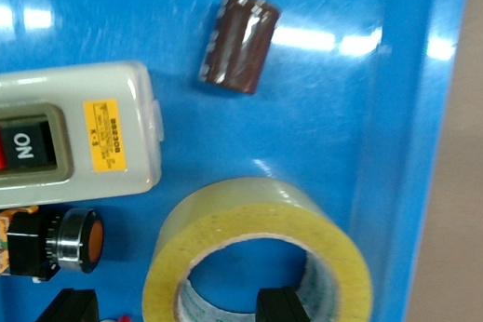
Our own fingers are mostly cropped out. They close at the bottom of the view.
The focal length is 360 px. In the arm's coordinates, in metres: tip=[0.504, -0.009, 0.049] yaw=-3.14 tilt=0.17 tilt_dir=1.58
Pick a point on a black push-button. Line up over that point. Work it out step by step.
Black push-button: at (53, 239)
Going straight down, the gripper lands at: (178, 294)
Offset right in the picture ≈ -0.065 m
Offset up in the picture ≈ 0.021 m
Picture right, in the arm's axes = (cos(yaw), sin(yaw)) = (cos(-3.14), sin(-3.14)) = (-1.000, -0.002)
Picture up, in the arm's axes = (-sin(yaw), cos(yaw)) = (0.002, -1.000)
Move = offset right × picture right + offset up × picture up = -0.065 × (-1.000, -0.002) + 0.021 × (0.002, -1.000) = (0.065, -0.021) m
Goal = tip + move = (0.504, -0.009) + (0.065, -0.021) = (0.569, -0.030) m
Distance to move = √(0.065² + (-0.021)²) = 0.068 m
Lined up to begin with (within 0.02 m)? 0.068 ≥ 0.02, so no
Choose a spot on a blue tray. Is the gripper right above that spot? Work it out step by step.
Blue tray: at (421, 130)
Going straight down, the gripper lands at: (178, 294)
Offset right in the picture ≈ 0.120 m
Offset up in the picture ≈ 0.074 m
Picture right, in the arm's axes = (cos(yaw), sin(yaw)) = (cos(-3.14), sin(-3.14)) = (-1.000, -0.002)
Picture up, in the arm's axes = (-sin(yaw), cos(yaw)) = (0.002, -1.000)
Move = offset right × picture right + offset up × picture up = 0.120 × (-1.000, -0.002) + 0.074 × (0.002, -1.000) = (-0.120, -0.074) m
Goal = tip + move = (0.504, -0.009) + (-0.120, -0.074) = (0.384, -0.083) m
Distance to move = √((-0.120)² + (-0.074)²) = 0.141 m
Lined up (within 0.02 m)? 0.141 ≥ 0.02, so no
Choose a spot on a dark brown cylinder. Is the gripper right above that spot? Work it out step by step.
Dark brown cylinder: at (240, 30)
Going straight down, the gripper lands at: (178, 294)
Offset right in the picture ≈ 0.032 m
Offset up in the picture ≈ 0.122 m
Picture right, in the arm's axes = (cos(yaw), sin(yaw)) = (cos(-3.14), sin(-3.14)) = (-1.000, -0.002)
Picture up, in the arm's axes = (-sin(yaw), cos(yaw)) = (0.002, -1.000)
Move = offset right × picture right + offset up × picture up = 0.032 × (-1.000, -0.002) + 0.122 × (0.002, -1.000) = (-0.032, -0.122) m
Goal = tip + move = (0.504, -0.009) + (-0.032, -0.122) = (0.472, -0.131) m
Distance to move = √((-0.032)² + (-0.122)²) = 0.126 m
Lined up (within 0.02 m)? 0.126 ≥ 0.02, so no
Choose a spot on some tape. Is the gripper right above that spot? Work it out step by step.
Tape: at (258, 212)
Going straight down, the gripper lands at: (178, 294)
Offset right in the picture ≈ 0.038 m
Offset up in the picture ≈ 0.041 m
Picture right, in the arm's axes = (cos(yaw), sin(yaw)) = (cos(-3.14), sin(-3.14)) = (-1.000, -0.002)
Picture up, in the arm's axes = (-sin(yaw), cos(yaw)) = (0.002, -1.000)
Move = offset right × picture right + offset up × picture up = 0.038 × (-1.000, -0.002) + 0.041 × (0.002, -1.000) = (-0.038, -0.041) m
Goal = tip + move = (0.504, -0.009) + (-0.038, -0.041) = (0.466, -0.050) m
Distance to move = √((-0.038)² + (-0.041)²) = 0.056 m
Lined up (within 0.02 m)? 0.056 ≥ 0.02, so no
